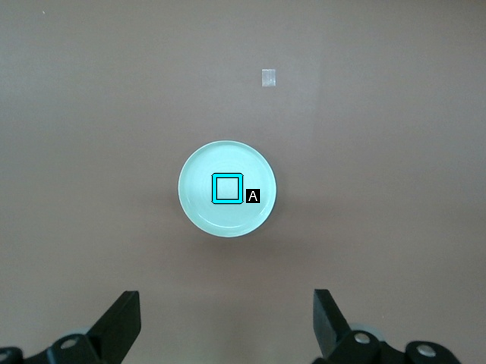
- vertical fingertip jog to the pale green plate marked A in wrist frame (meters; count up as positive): +0.02
